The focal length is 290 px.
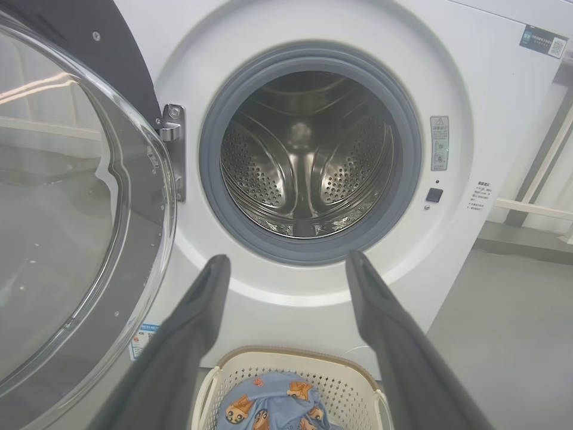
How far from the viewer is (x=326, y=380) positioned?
0.553 meters

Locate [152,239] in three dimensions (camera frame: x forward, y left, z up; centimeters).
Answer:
(30.5, 13.7, -2.5)

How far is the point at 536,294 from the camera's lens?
3.431ft

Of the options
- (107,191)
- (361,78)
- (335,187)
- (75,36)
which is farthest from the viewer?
(335,187)

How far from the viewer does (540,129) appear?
3.760 ft

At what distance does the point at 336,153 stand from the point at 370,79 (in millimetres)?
115

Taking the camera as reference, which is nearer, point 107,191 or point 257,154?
point 107,191

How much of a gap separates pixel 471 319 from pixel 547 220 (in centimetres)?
85.7

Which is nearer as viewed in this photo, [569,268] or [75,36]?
[75,36]

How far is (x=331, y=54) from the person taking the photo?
0.355m

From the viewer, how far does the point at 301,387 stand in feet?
1.640

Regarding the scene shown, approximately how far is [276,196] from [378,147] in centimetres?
17.4

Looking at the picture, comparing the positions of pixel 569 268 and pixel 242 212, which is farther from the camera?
pixel 569 268

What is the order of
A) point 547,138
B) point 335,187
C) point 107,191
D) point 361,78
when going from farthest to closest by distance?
1. point 547,138
2. point 335,187
3. point 361,78
4. point 107,191

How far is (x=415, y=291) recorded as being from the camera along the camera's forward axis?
1.696 feet

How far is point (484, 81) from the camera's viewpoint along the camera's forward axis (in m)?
0.355

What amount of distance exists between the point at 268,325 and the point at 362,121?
15.50 inches

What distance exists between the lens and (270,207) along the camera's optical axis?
48.3 centimetres

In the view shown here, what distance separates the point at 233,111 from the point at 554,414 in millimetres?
943

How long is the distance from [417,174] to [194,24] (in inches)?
13.85

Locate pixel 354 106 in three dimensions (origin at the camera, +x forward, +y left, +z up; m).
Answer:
(0.407, -0.095, 0.152)

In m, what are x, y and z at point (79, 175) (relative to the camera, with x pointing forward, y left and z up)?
(0.278, 0.195, 0.037)

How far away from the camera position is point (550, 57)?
1.113ft
